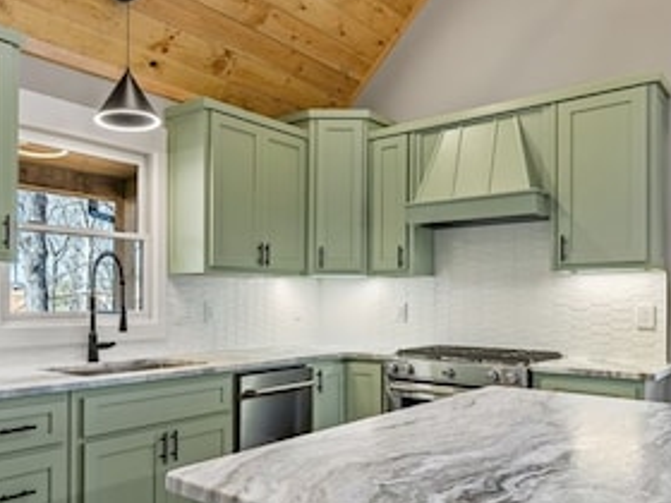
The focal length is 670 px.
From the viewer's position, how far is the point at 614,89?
3682 mm

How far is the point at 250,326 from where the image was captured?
177 inches

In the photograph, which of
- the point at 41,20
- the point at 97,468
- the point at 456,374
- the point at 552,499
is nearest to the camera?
the point at 552,499

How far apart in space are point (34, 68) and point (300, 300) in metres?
2.42

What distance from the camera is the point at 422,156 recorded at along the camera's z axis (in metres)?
4.30

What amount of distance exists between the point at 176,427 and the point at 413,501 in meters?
2.10

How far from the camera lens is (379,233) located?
4371mm

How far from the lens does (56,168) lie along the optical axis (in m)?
3.32

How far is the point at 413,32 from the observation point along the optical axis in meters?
4.71

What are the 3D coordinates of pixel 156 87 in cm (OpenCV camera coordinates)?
(-106, -95, 381)

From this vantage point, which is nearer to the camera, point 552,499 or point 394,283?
point 552,499

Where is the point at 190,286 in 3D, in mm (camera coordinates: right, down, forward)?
(-926, 221, 4064)

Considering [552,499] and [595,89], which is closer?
[552,499]

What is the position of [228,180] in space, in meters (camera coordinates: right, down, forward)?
(-0.64, -0.40, 3.84)

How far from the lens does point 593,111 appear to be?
147 inches

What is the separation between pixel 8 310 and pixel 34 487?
3.24ft

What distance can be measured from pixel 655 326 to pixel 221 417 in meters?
2.32

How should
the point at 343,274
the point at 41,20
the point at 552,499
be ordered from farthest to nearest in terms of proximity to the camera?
the point at 343,274, the point at 41,20, the point at 552,499

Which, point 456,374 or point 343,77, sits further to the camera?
point 343,77

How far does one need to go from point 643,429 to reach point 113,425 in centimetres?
191

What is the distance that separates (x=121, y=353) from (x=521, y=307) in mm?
2362

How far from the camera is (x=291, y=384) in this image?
3.68m

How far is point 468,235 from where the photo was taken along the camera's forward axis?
4390mm
